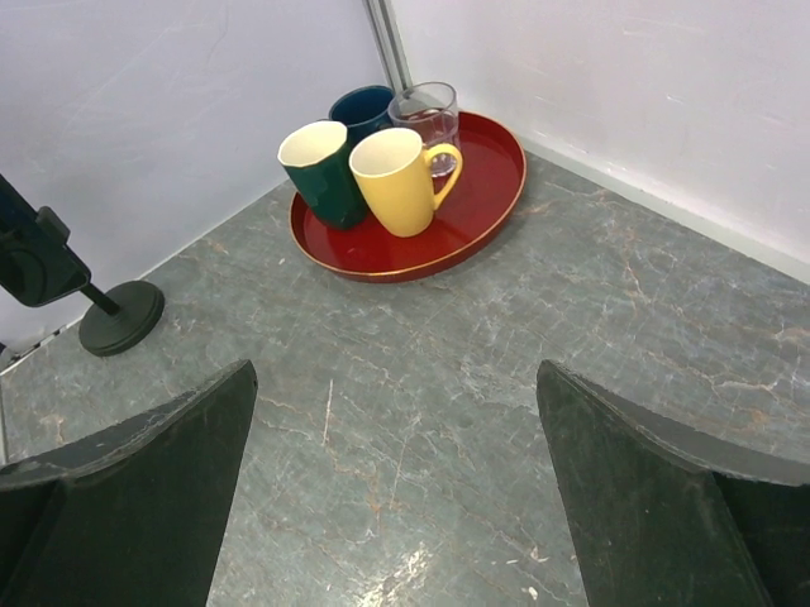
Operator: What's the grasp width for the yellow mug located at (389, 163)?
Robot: 11.2cm
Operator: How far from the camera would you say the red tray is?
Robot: 58.7cm
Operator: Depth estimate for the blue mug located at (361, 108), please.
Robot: 65.4cm
